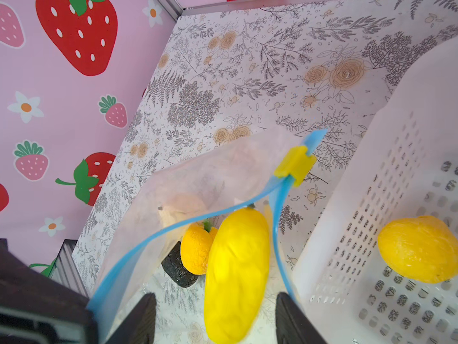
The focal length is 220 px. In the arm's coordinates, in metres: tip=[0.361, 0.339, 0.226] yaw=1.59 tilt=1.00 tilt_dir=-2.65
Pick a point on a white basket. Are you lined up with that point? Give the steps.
White basket: at (430, 71)
Spot straight below the gripper: (315, 286)
Gap right in the image ≈ 0.124 m
Gap up in the image ≈ 0.140 m
Image right, in the arm's axes = (cos(yaw), sin(yaw)) = (cos(1.59), sin(1.59)) = (-0.019, 1.000)
Image up, in the arm's axes = (-sin(yaw), cos(yaw)) = (-1.000, -0.019)
Move = gap right · image right + gap up · image up = 0.124 · (-0.019, 1.000) + 0.140 · (-1.000, -0.019) = (-0.142, 0.121) m
Target = tip + move = (0.361, 0.339) + (-0.142, 0.121) = (0.219, 0.460) m
Length of the move = √((-0.142)² + 0.121²) = 0.187 m
Lined up (within 0.02 m)? 0.187 ≥ 0.02, so no
